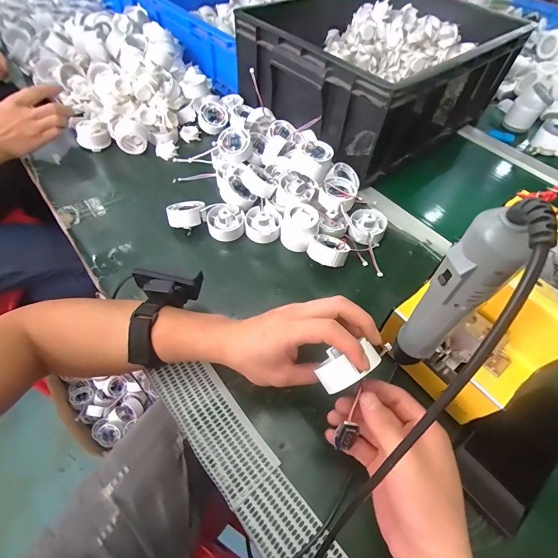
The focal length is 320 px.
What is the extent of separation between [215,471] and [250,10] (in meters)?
0.71

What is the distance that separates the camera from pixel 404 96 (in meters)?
0.44

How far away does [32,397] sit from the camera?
95.8cm

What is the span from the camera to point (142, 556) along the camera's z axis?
377mm

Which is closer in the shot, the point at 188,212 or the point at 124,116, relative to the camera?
the point at 188,212

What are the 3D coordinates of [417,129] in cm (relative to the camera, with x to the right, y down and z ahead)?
(23.9, -25.8, 55.7)

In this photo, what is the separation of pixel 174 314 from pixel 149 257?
0.16m

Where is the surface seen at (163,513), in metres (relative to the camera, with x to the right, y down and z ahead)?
(-0.143, 0.289, 0.396)

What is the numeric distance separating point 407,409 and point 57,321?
350mm

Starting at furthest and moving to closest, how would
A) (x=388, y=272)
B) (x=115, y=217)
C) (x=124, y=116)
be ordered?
1. (x=124, y=116)
2. (x=115, y=217)
3. (x=388, y=272)

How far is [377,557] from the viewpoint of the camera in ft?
0.90

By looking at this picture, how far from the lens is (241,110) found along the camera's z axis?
0.62 metres

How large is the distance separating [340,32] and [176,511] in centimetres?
92.1

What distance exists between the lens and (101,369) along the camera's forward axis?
330 millimetres

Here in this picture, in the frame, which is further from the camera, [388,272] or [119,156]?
[119,156]

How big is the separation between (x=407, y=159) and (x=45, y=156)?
66.5cm

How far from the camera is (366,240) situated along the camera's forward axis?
0.48 metres

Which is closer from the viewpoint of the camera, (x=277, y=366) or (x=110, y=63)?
(x=277, y=366)

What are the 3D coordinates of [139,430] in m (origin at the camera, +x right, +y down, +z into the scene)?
(-0.196, 0.213, 0.452)

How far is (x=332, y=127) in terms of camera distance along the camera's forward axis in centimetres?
54.7

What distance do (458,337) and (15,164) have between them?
703mm

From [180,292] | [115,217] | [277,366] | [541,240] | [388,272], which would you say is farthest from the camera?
[115,217]

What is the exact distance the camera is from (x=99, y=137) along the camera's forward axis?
1.920 ft
